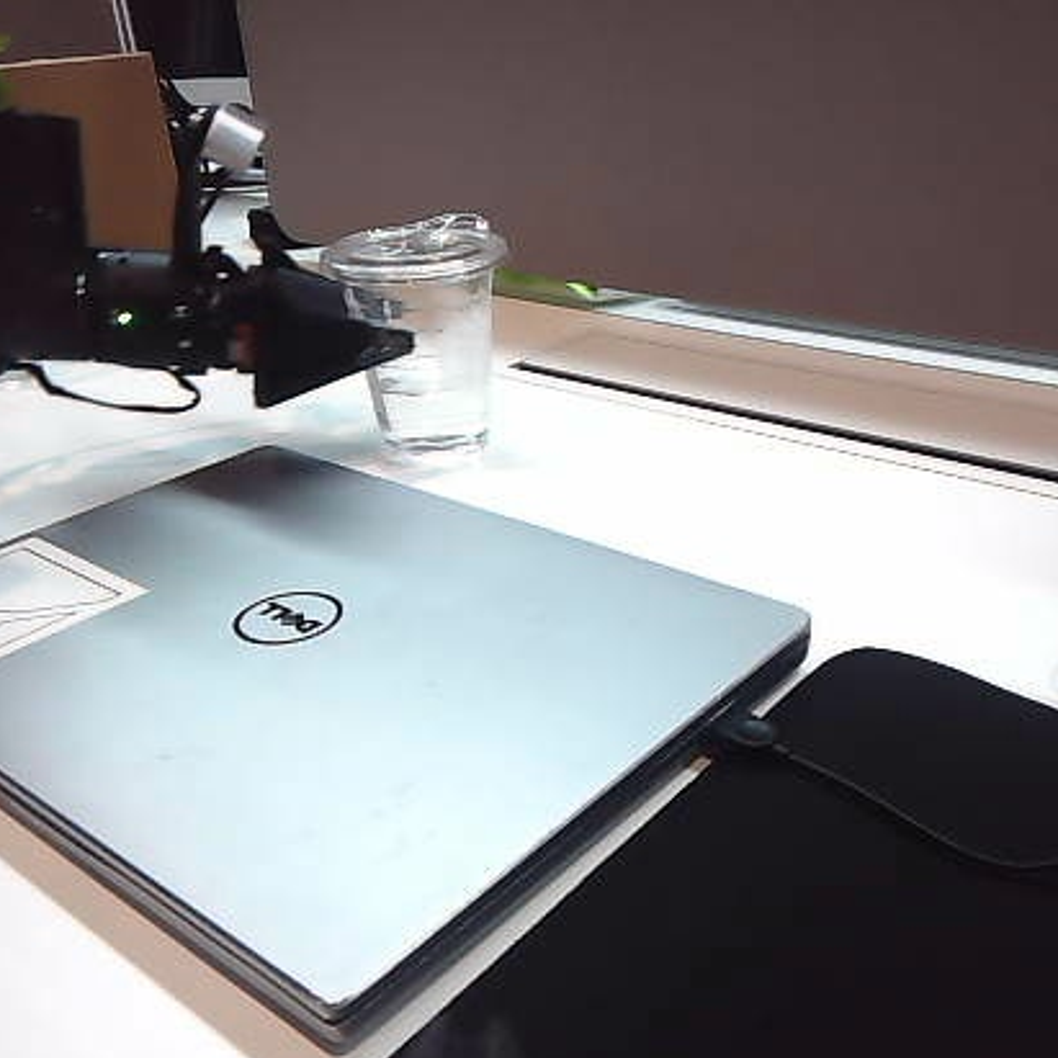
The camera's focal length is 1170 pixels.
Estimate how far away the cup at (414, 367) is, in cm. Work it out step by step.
Actual size ≈ 11.8 cm
Opposite edges: (414, 222), (414, 454)
Size in pixels = 454 - 222 = 232 px
Distance = focal length * actual size / size in pixels = 1170 * 11.8 / 232 = 59.5 cm
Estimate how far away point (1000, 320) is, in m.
0.673
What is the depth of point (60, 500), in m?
0.603
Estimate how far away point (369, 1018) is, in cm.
28.6
